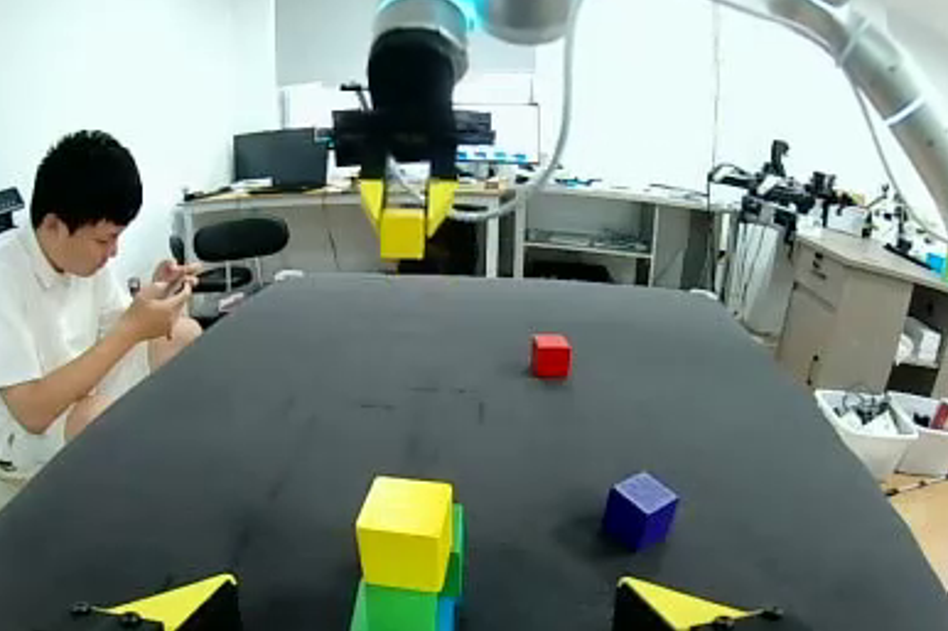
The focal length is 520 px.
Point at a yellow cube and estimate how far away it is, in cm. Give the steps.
Location: (408, 514)
Edges: (398, 587), (409, 479)
Apparent span = sqrt((409 - 398)^2 + (587 - 479)^2) = 109 px
True span: about 4.2 cm
Depth = focal length * true span / apparent span = 520 * 4.2 / 109 = 20.0 cm
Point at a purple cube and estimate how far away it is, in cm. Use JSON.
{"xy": [637, 519], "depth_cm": 26.8}
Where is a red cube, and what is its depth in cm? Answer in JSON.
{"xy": [551, 349], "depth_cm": 46.4}
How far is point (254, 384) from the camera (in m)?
0.47
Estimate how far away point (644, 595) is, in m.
0.09
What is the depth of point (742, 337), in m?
0.57
